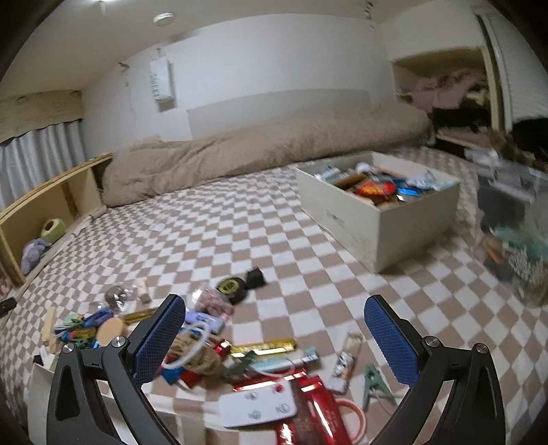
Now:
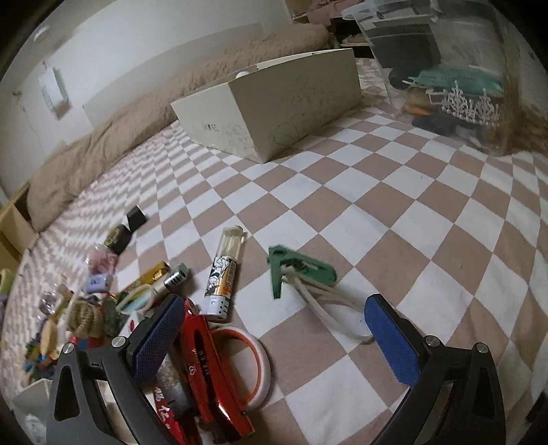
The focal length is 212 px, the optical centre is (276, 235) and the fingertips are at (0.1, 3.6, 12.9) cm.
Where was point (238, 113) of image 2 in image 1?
[375, 233]
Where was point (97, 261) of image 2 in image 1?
[209, 302]
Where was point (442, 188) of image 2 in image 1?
[483, 336]
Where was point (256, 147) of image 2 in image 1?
[375, 263]
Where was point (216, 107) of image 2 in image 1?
[354, 214]
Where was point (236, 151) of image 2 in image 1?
[352, 251]
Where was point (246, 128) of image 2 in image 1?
[376, 248]
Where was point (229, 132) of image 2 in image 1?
[356, 238]
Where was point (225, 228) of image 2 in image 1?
[350, 332]
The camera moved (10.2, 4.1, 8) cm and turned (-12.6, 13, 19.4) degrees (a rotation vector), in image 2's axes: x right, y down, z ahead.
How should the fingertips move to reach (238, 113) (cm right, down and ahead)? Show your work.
In image 1: (375, 233)
Lens distortion: too large to triangulate
Depth ≈ 21.3 cm
Right of the camera ≈ -4.4 cm
Down from the camera ≈ -14.2 cm
From the fingertips = (right, down, depth) - fingertips = (-4.4, -14.2, 21.3) - (0.1, 3.6, 12.9) = (-4.5, -17.8, 8.4) cm
Between the fingers? no
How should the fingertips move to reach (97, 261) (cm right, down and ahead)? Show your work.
In image 1: (209, 302)
Lens distortion: too large to triangulate
Depth ≈ 20.1 cm
Right of the camera ≈ -23.3 cm
Down from the camera ≈ 3.3 cm
From the fingertips = (right, down, depth) - fingertips = (-23.3, 3.3, 20.1) - (0.1, 3.6, 12.9) = (-23.4, -0.3, 7.2) cm
Between the fingers? no
